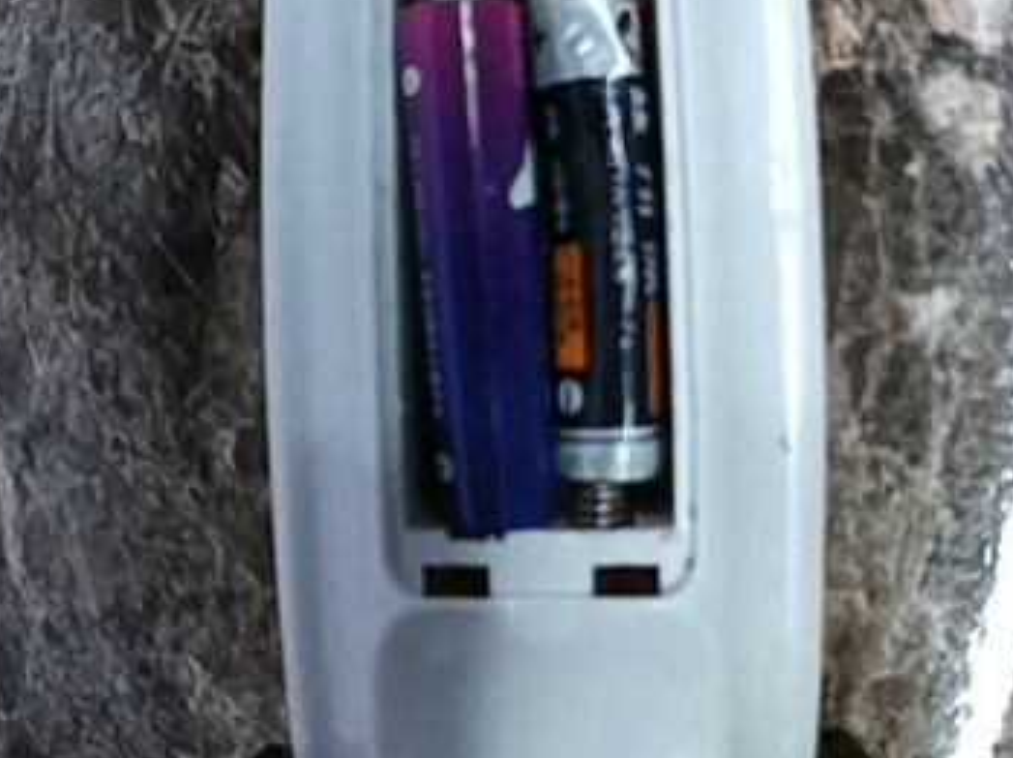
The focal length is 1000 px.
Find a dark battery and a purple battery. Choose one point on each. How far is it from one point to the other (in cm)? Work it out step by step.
Dark battery: at (596, 108), depth ≈ 7.6 cm
Purple battery: at (465, 97), depth ≈ 7.5 cm
Gap across the image ≈ 1.0 cm
Depth gap = 7.6 - 7.5 = 0.1 cm
Total distance = sqrt(gap across the image^2 + depth gap^2) = sqrt(1.0^2 + 0.1^2) = 1.0 cm
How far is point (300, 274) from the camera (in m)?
0.08
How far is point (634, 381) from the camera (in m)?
0.08
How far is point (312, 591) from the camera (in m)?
0.08
